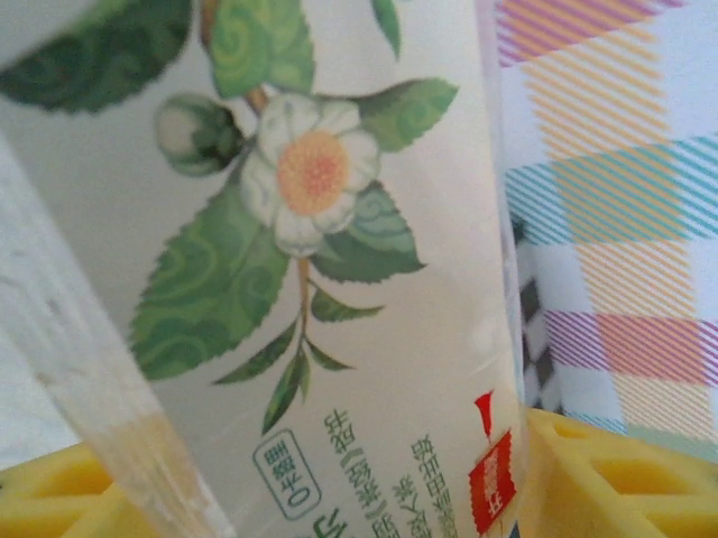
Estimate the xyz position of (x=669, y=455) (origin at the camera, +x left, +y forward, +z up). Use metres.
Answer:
(-0.050, 0.069, -0.030)

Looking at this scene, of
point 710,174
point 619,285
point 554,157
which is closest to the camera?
point 710,174

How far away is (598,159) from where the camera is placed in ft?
1.160

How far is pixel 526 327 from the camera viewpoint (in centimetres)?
43.2

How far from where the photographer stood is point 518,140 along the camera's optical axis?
383 mm

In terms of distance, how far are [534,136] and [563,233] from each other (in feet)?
0.329

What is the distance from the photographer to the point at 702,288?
36.8cm

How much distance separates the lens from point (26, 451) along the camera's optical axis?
7.81 inches

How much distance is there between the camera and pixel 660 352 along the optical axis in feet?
1.420

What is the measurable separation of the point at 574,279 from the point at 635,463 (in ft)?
1.348

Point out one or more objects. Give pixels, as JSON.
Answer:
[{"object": "plastic bottle", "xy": [337, 280]}]

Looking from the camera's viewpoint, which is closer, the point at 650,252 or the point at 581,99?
the point at 581,99

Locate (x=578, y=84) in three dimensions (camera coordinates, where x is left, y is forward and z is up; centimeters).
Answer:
(-17.0, 32.8, 14.0)

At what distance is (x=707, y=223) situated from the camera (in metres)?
0.334

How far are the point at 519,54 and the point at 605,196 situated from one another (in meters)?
0.138

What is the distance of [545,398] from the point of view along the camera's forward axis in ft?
1.518

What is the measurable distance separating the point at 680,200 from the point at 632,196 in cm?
3.2
